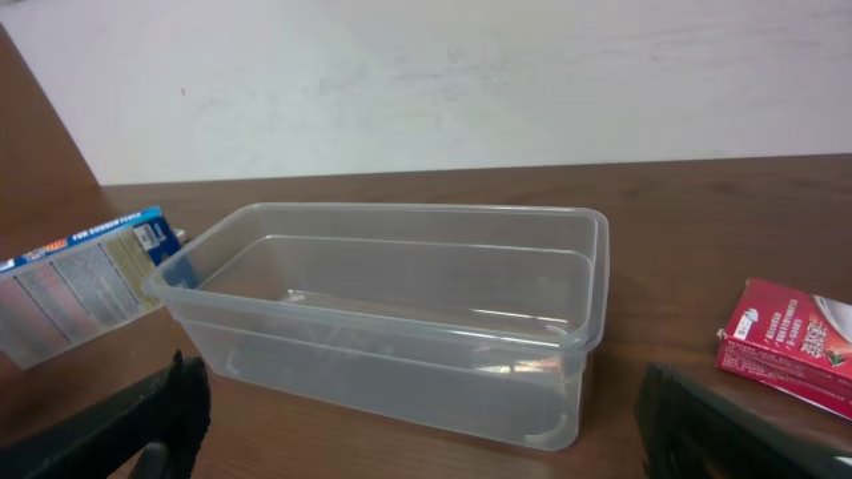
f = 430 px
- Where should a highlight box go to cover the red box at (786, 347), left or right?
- Right.
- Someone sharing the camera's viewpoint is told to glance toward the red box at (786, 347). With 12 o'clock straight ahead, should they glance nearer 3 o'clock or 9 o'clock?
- 3 o'clock.
